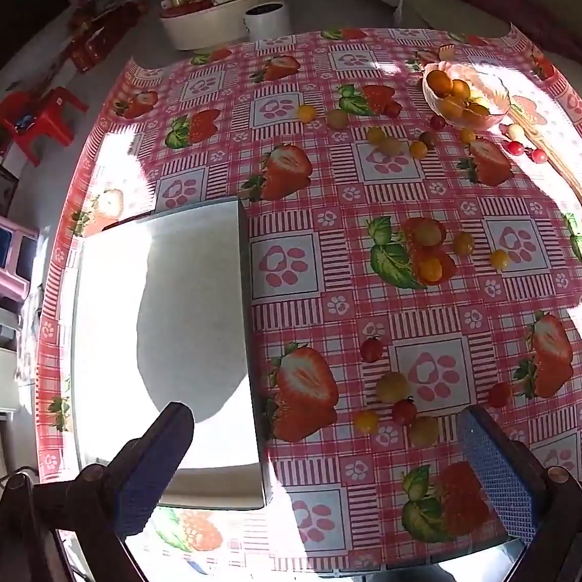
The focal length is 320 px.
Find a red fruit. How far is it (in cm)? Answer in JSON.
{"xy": [304, 381], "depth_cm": 27.7}
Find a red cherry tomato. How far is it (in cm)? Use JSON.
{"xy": [404, 412], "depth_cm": 25.5}
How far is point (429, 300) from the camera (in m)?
0.288
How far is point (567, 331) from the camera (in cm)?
26.7
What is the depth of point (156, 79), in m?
0.425
